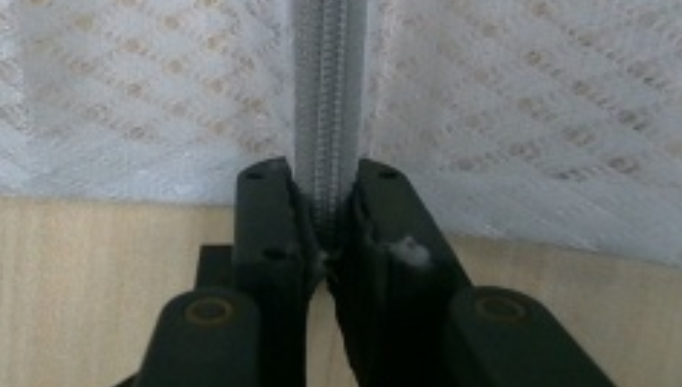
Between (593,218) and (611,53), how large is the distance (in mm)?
30

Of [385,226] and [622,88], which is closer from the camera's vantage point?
[385,226]

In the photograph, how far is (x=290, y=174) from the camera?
0.293ft

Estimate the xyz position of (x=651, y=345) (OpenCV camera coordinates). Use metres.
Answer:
(0.059, 0.029, 0.130)

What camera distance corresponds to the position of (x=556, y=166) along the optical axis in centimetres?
11.8

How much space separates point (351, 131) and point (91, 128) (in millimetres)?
47

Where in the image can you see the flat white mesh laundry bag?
(15, 10)

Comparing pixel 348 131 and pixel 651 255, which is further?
pixel 651 255

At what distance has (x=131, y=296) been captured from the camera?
0.370 ft

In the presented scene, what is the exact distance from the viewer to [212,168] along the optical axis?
4.25 inches

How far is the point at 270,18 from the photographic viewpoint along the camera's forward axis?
0.104 m

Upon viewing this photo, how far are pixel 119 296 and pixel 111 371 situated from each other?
0.015m

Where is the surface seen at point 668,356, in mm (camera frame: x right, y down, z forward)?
(63, 31, 131)

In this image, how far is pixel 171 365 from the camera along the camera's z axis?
0.060m

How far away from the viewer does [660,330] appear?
0.129 meters

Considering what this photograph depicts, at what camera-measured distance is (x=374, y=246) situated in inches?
3.00

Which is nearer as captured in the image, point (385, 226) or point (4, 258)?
point (385, 226)
